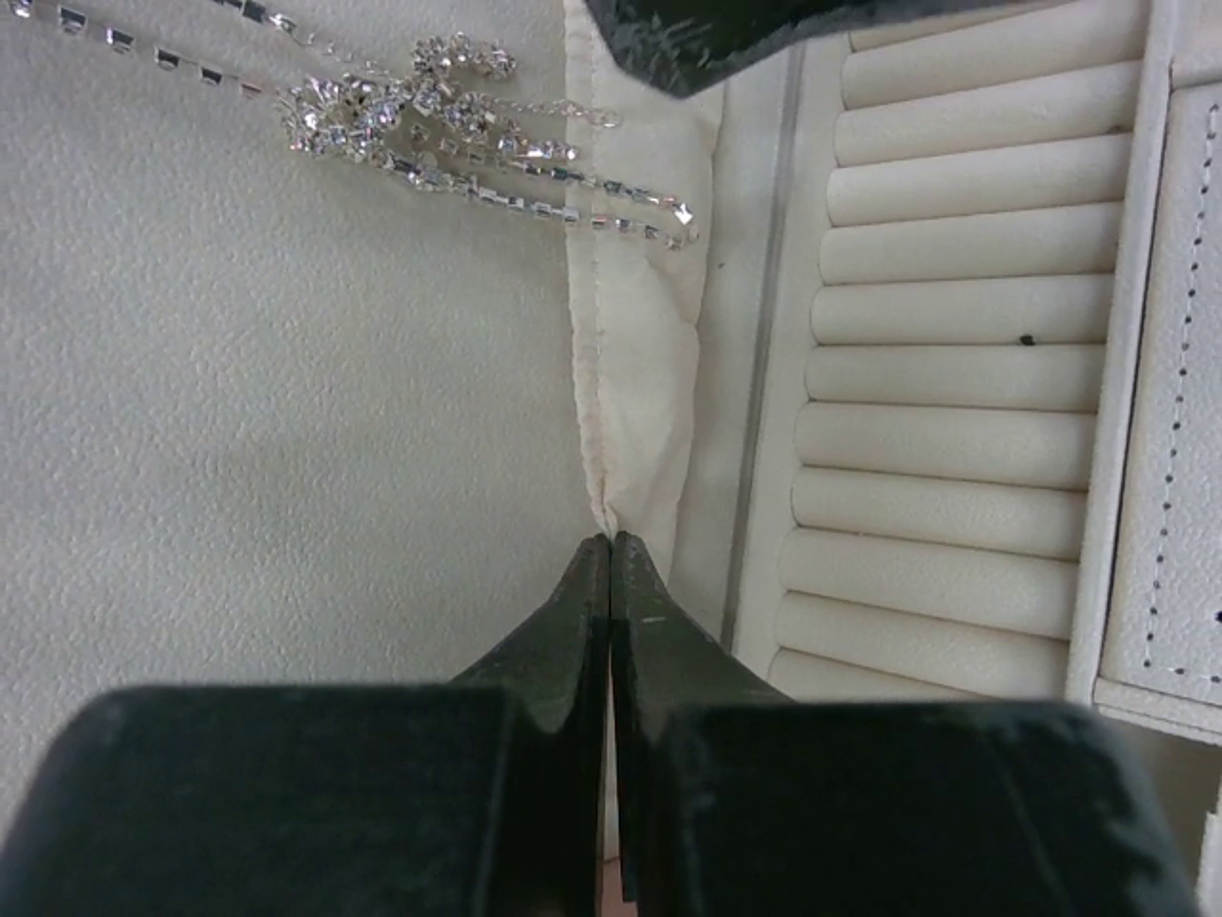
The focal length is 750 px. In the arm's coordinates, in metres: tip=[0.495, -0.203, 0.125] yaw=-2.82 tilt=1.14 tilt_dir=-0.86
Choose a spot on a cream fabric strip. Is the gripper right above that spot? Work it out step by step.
Cream fabric strip: at (634, 297)
Going straight down, the gripper lands at: (678, 553)
Offset right in the picture ≈ 0.009 m (as if seen from straight overhead; perspective puts the point's pixel left of the landing spot)
Offset up in the picture ≈ 0.050 m
Picture right, in the arm's axes = (cos(yaw), sin(yaw)) = (cos(-2.82), sin(-2.82)) = (-0.949, -0.316)
Picture up, in the arm's axes = (-sin(yaw), cos(yaw)) = (0.316, -0.949)
Move = offset right × picture right + offset up × picture up = 0.009 × (-0.949, -0.316) + 0.050 × (0.316, -0.949) = (0.007, -0.050) m
Goal = tip + move = (0.495, -0.203) + (0.007, -0.050) = (0.502, -0.253) m
Distance to move = √(0.007² + (-0.050)²) = 0.050 m
Lined up (within 0.02 m)? 0.050 ≥ 0.02, so no
